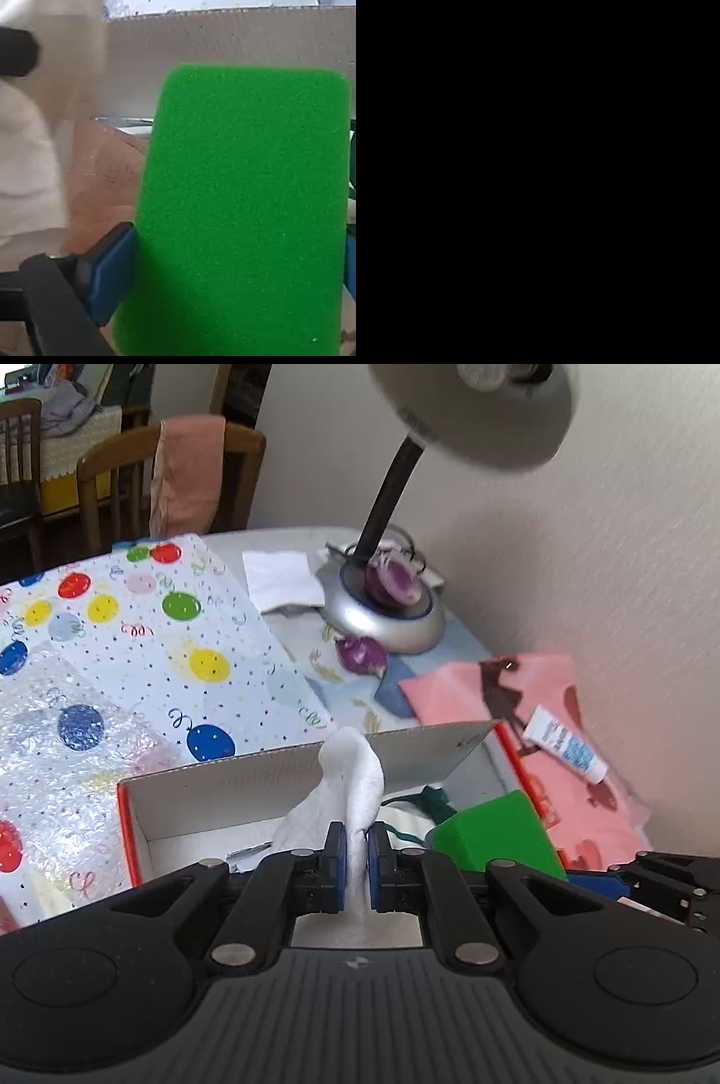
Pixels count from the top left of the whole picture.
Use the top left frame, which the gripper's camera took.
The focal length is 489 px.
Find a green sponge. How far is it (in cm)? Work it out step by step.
Position in the image: (244, 211)
Edges: (135, 211), (346, 224)
Span in the image = sqrt((346 - 135)^2 + (224 - 211)^2) = 211 px
Physical span ≈ 6.1 cm
Distance = focal length * physical span / span in the image = 489 * 6.1 / 211 = 14.1 cm
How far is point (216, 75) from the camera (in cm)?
16.0
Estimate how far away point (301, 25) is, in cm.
25.6
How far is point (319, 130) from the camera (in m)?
0.149
